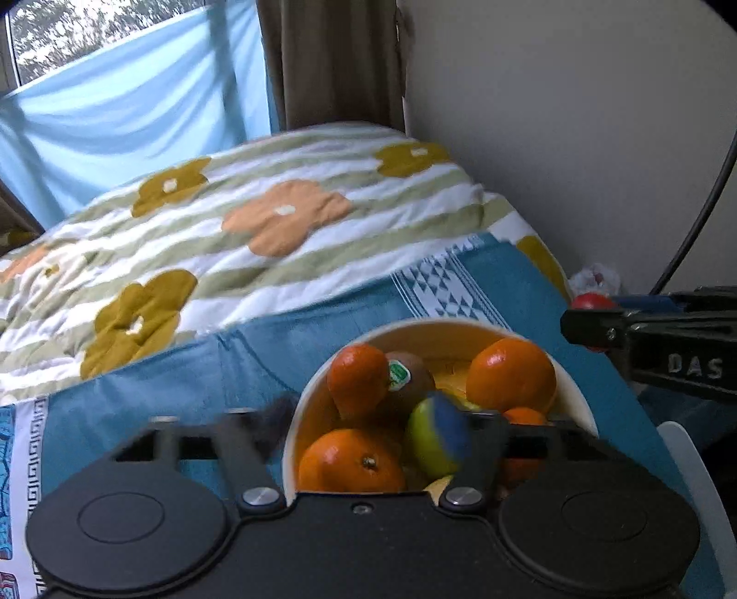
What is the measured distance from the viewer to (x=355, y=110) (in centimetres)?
119.3

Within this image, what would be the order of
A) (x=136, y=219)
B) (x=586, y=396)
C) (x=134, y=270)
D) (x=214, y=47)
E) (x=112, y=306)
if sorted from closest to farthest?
(x=586, y=396)
(x=112, y=306)
(x=134, y=270)
(x=136, y=219)
(x=214, y=47)

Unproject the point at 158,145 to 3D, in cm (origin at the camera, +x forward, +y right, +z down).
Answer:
(108.7, -82.9, -71.0)

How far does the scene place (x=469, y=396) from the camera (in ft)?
0.67

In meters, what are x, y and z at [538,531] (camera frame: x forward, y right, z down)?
(0.046, 0.031, 0.038)

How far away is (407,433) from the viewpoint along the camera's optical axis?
0.596 feet

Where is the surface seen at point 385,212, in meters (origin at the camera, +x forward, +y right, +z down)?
(0.712, 0.049, -0.229)

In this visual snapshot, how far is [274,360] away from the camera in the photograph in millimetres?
267

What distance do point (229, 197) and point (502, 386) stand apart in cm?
81.8

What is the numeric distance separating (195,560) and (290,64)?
4.430 ft

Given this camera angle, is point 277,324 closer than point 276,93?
Yes

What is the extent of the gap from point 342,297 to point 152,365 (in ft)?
0.61

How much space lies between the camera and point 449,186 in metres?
0.72

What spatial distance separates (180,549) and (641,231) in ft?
2.69

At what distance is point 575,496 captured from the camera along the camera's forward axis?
0.05 metres

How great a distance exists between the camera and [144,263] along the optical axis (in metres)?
0.65

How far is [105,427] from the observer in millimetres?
225

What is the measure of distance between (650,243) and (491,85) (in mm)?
594

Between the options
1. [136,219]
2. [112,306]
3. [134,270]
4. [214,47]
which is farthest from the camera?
[214,47]

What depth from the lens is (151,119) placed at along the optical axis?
1.00 m

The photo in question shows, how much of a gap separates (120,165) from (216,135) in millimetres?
434

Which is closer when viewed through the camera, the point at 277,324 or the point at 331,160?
the point at 277,324

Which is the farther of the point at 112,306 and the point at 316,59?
the point at 316,59
